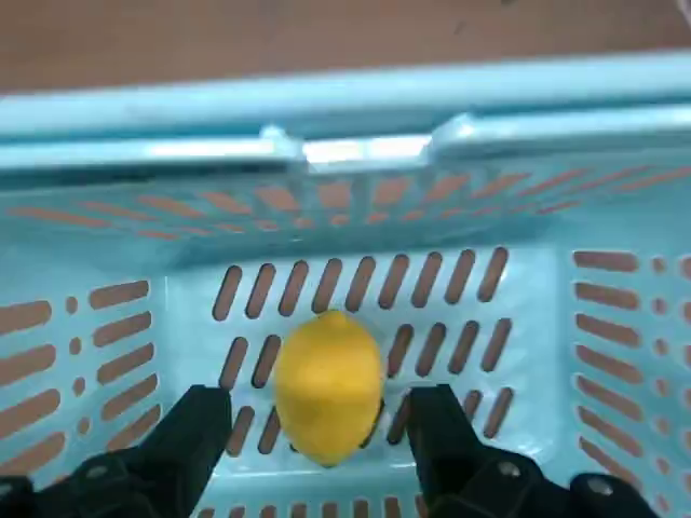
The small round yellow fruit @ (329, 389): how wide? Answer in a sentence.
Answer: To fit around the small round yellow fruit @ (329, 389), the fingers should spread 0.062 m.
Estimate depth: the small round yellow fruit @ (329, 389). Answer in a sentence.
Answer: The small round yellow fruit @ (329, 389) appears at a camera distance of 0.222 m.
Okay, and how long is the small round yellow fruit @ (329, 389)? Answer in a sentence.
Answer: End to end, the small round yellow fruit @ (329, 389) spans about 0.088 m.
